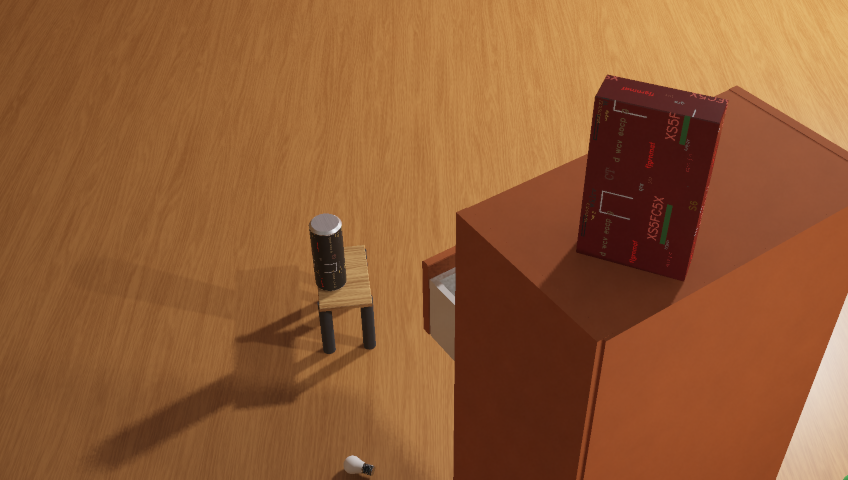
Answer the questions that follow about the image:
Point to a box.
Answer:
(648,174)

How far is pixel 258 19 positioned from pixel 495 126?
2.539 ft

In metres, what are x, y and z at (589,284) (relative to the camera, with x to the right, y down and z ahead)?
(0.149, 0.040, 0.884)

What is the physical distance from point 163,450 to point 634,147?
103.9 cm

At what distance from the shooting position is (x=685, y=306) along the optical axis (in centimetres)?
88.1

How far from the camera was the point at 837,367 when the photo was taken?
1.676 m

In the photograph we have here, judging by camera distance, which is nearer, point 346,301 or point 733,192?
point 733,192

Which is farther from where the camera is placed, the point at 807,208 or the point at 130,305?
the point at 130,305

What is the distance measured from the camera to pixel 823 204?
3.158 feet

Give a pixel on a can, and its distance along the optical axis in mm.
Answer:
[328, 252], 1598 mm

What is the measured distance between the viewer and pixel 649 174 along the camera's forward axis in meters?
0.826

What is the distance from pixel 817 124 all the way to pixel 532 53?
2.255 feet

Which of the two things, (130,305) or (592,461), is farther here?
(130,305)

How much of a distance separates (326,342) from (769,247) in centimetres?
93.3

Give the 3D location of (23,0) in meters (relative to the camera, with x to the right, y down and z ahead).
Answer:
(-1.090, -0.652, 2.681)

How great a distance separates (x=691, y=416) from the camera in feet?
3.391

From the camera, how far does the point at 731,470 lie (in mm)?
1204

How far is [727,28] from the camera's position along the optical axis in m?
2.519

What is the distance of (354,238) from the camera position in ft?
6.358
